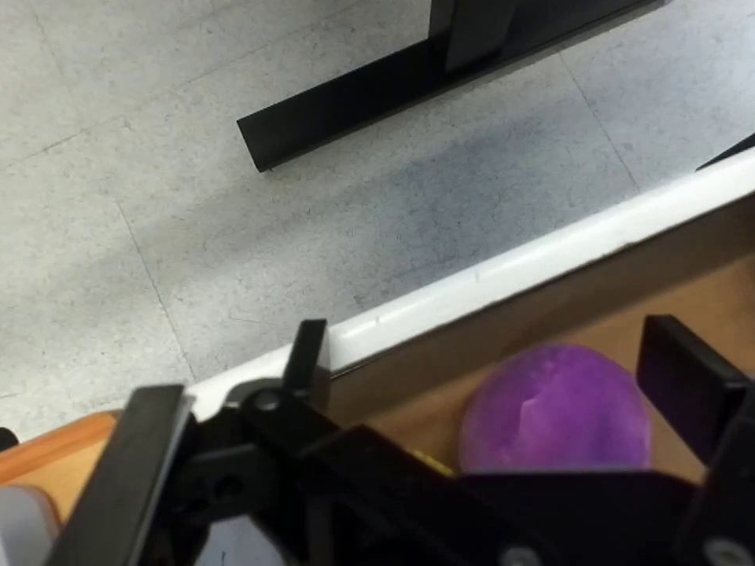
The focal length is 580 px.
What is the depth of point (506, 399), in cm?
18.2
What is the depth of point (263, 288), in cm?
70.3
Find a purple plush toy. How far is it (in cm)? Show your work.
Pixel: (556, 415)
Edge pixels: (468, 408), (642, 405)
Size in the image = √((642 - 468)² + (408 - 405)²) = 174 px
Real size ≈ 5.4 cm
Distance from the camera = focal length · real size / size in the image = 580 · 5.4 / 174 = 18.0 cm
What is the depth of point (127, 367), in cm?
69.8
